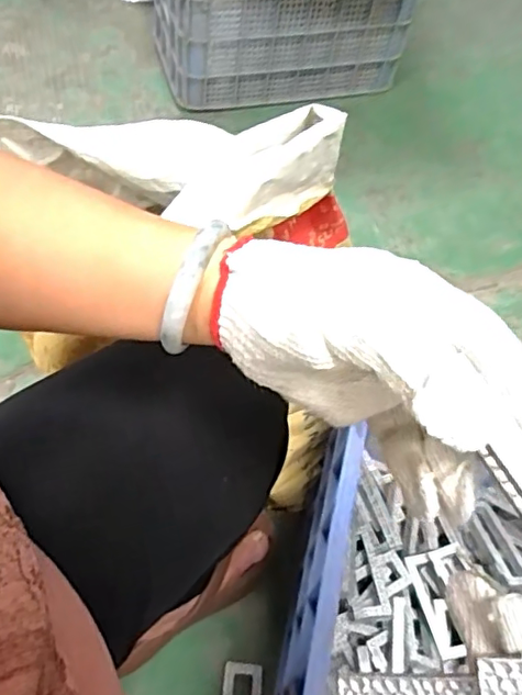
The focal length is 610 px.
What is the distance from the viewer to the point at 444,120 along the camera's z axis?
1.36 metres

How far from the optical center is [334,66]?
52.43 inches

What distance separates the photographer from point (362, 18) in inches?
49.34

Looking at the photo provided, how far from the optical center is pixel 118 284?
0.909 ft

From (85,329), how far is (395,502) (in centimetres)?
59.1

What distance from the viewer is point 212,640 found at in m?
0.73

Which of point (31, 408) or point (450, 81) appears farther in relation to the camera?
point (450, 81)

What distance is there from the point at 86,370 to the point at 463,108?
128.0 centimetres

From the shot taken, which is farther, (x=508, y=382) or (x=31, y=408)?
(x=31, y=408)

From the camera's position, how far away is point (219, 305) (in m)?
0.27

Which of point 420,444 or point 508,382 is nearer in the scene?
point 508,382

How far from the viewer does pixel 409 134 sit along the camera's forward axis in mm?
1306

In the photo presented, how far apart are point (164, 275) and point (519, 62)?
158.9cm

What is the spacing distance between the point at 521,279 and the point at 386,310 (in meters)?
0.96

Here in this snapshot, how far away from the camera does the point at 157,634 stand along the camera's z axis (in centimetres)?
66.7

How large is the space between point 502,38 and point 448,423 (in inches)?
66.26

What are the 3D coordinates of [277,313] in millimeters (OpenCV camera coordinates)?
(6, -15, 253)

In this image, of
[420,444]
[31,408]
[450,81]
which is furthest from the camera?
[450,81]

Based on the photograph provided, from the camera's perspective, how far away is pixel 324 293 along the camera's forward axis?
25.1 centimetres

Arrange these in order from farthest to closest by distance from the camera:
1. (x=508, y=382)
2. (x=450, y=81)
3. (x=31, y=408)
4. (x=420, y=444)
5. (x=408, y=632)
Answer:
(x=450, y=81) → (x=408, y=632) → (x=31, y=408) → (x=420, y=444) → (x=508, y=382)

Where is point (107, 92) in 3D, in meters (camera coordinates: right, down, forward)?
(-0.345, -0.572, 1.319)

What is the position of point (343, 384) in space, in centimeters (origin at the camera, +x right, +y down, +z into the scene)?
(3.6, 1.6, 27.6)

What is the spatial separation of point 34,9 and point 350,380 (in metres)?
1.70
